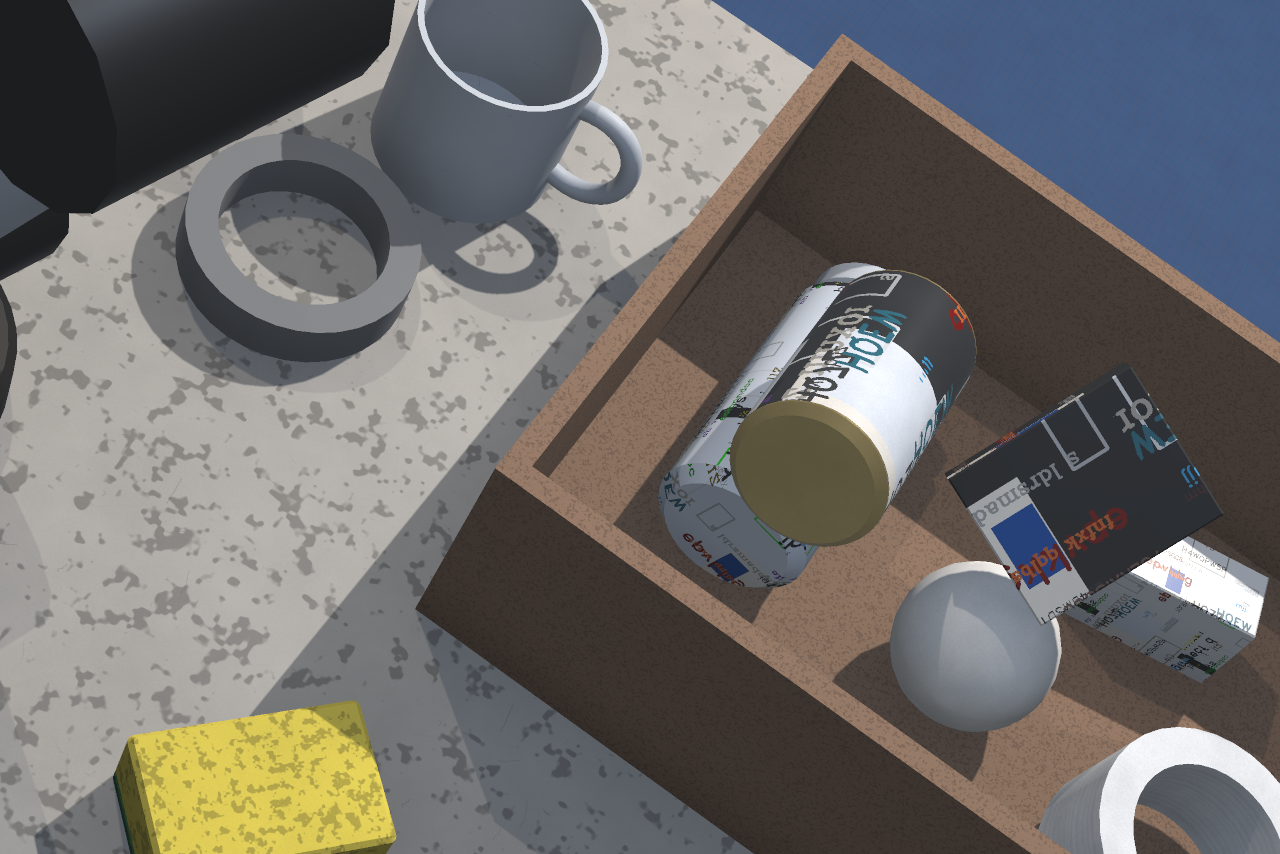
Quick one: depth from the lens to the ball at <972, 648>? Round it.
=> Roughly 106cm
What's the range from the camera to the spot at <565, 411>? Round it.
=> Roughly 99cm
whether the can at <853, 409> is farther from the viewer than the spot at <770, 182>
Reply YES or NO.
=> NO
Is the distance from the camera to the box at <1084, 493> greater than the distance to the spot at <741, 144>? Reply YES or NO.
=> NO
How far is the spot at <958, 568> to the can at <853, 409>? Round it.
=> Roughly 14cm
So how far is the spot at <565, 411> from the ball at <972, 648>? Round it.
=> Roughly 21cm
